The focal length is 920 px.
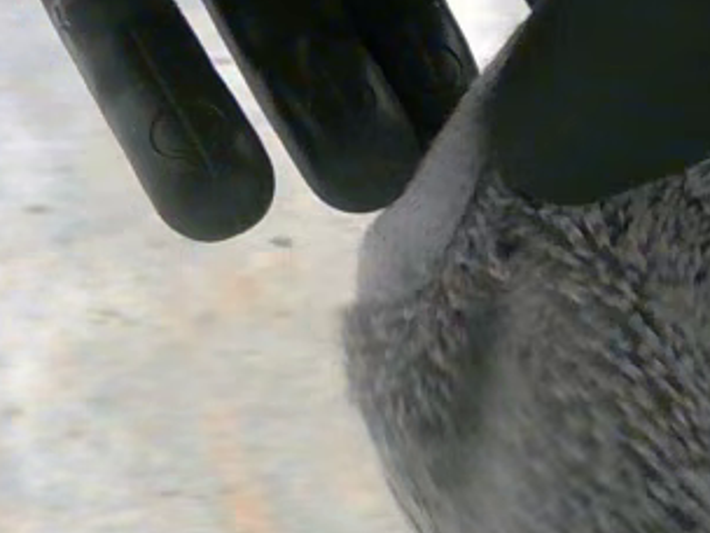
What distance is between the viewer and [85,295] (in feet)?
2.03

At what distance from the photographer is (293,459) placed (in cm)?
54.1

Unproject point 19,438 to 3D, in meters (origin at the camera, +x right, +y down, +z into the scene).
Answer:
(-0.202, 0.104, 0.588)

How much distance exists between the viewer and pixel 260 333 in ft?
1.91

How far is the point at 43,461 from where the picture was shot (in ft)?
1.90

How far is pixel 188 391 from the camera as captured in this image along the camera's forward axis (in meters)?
0.58

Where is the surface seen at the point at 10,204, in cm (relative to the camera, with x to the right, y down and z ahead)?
(-23.6, -4.4, 66.3)

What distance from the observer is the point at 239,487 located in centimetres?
54.2

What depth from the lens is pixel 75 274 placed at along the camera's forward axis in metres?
0.63

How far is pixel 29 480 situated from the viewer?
0.57m

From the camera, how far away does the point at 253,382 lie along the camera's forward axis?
1.863 feet
